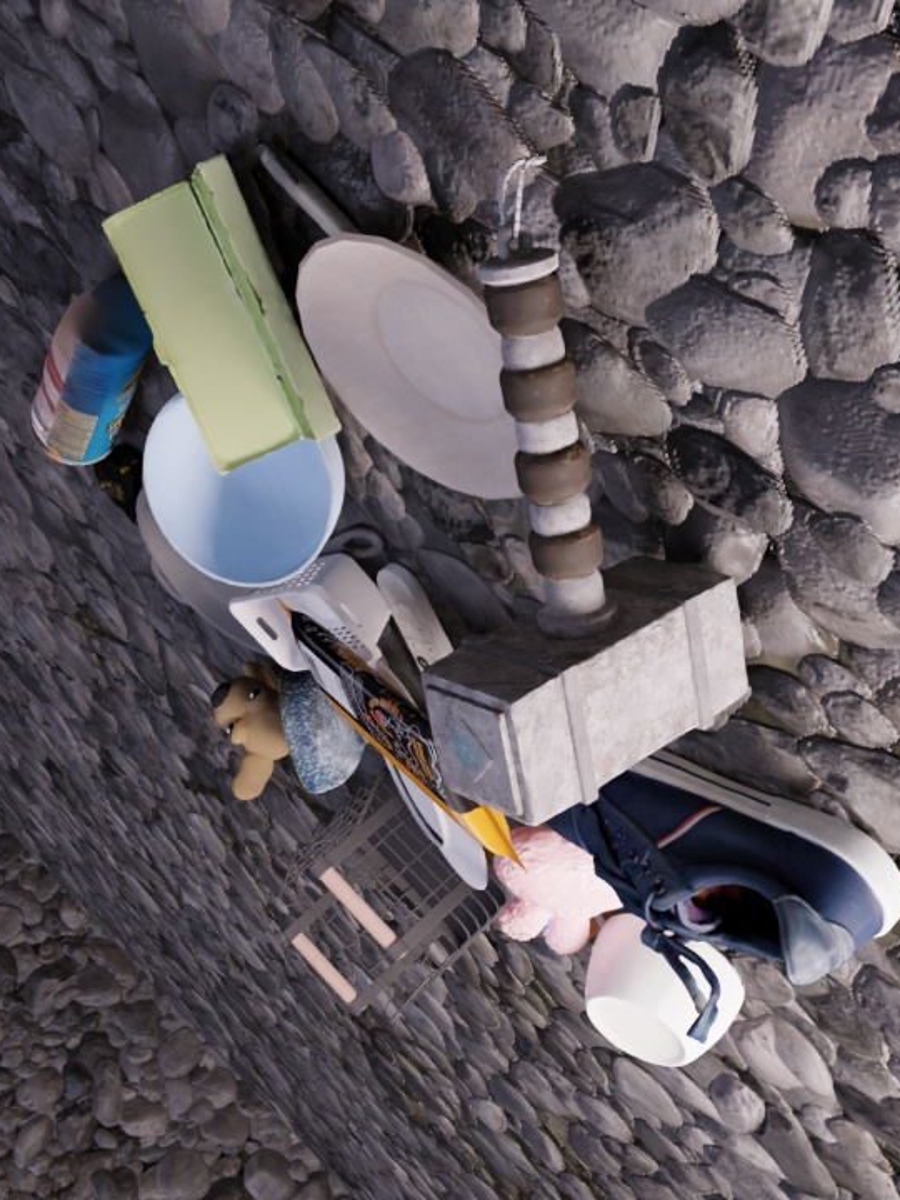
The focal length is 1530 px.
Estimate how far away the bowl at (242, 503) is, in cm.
109.6
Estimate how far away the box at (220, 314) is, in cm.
99.1
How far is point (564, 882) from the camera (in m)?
1.11
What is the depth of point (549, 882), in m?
1.18
